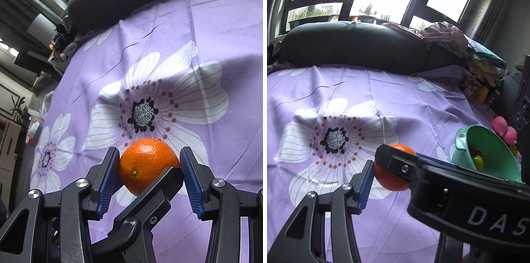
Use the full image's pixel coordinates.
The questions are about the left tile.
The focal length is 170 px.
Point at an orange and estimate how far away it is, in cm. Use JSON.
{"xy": [148, 165], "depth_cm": 10.4}
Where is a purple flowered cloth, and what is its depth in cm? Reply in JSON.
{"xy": [247, 35], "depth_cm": 20.9}
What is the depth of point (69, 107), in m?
0.41
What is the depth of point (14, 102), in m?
1.73
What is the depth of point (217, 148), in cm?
17.1
